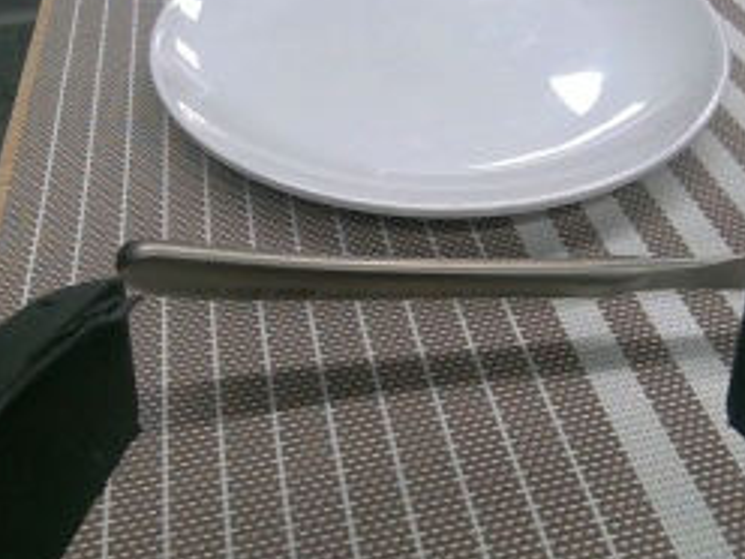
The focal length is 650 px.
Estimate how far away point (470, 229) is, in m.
0.191
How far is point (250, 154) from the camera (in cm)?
18.9
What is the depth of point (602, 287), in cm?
15.7
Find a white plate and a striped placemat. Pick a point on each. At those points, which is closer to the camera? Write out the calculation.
White plate: at (434, 61), depth: about 24.0 cm
Striped placemat: at (410, 461), depth: about 14.5 cm
Compare the depths: 14.5 < 24.0
Answer: striped placemat
